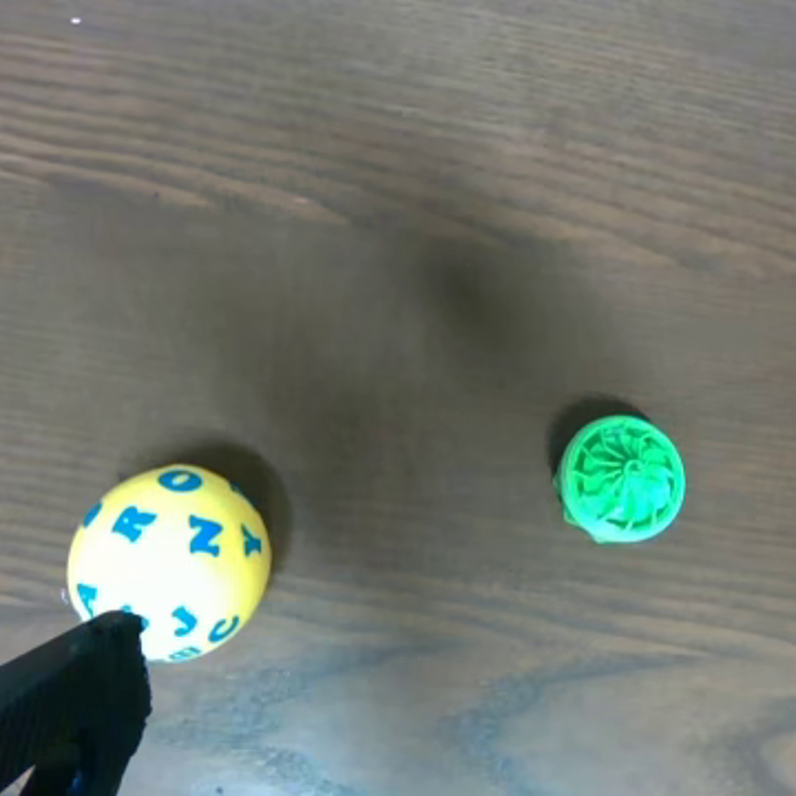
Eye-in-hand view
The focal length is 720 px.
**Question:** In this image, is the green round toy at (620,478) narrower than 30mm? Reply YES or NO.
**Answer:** NO

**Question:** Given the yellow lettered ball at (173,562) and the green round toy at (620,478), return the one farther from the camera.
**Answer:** the green round toy

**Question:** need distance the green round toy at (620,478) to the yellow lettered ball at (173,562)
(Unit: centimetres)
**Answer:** 16.7cm

